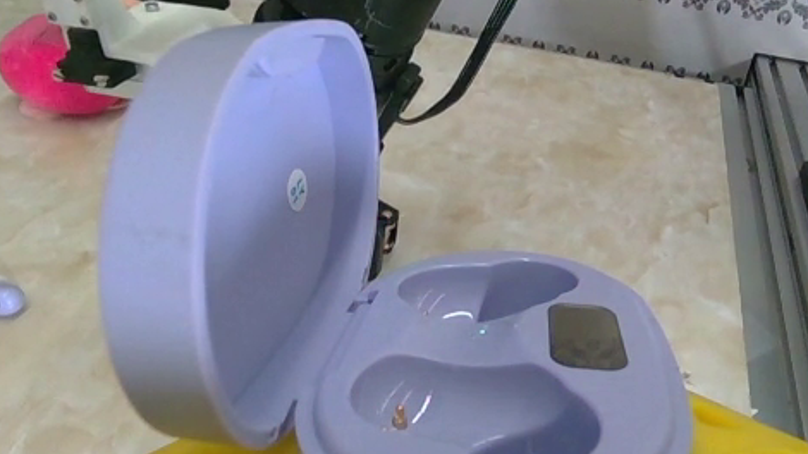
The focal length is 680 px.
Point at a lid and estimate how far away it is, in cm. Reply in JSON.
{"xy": [234, 226], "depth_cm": 7.2}
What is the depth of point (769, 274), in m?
0.427
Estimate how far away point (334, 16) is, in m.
0.224
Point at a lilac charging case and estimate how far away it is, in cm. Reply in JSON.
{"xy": [483, 434], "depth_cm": 6.9}
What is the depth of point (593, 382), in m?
0.069
